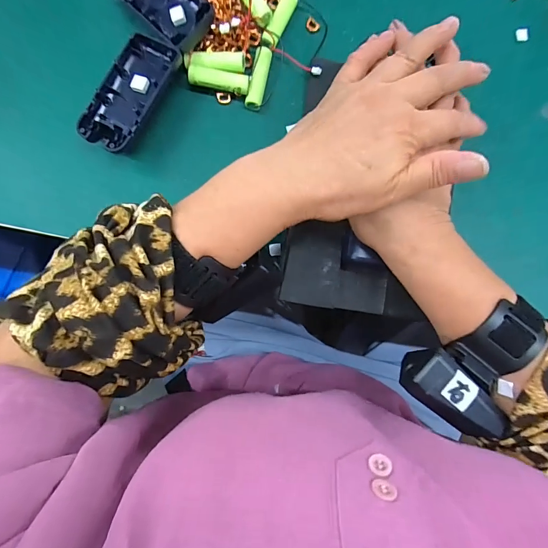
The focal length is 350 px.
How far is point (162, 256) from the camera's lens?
0.200 metres

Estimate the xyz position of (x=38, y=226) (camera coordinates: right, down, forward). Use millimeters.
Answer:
(-195, -39, 289)

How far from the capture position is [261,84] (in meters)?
0.300

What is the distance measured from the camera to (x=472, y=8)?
339 millimetres

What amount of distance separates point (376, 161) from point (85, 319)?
186mm

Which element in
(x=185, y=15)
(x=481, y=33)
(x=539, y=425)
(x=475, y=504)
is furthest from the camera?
(x=481, y=33)

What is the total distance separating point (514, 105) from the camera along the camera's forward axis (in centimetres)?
34.2

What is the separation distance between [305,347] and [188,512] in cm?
35.9

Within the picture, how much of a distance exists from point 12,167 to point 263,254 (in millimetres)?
217

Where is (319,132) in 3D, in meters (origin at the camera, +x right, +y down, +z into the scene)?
(0.027, -0.085, 0.210)

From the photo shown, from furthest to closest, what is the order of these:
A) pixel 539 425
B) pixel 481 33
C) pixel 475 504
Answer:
pixel 481 33
pixel 539 425
pixel 475 504

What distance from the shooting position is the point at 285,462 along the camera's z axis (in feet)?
0.587

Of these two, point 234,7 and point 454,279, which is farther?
point 234,7

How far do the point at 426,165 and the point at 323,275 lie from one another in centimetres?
11.3

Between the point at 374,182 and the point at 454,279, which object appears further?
the point at 454,279

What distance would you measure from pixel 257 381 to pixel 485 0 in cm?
45.2

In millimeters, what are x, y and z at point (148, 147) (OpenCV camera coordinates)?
(-108, -108, 299)

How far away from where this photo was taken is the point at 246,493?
159mm

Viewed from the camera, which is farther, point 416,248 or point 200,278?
point 416,248

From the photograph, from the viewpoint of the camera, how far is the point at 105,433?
18.7 cm

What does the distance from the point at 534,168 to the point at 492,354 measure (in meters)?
0.220

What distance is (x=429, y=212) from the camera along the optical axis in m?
0.234

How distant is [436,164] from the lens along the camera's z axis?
202 millimetres
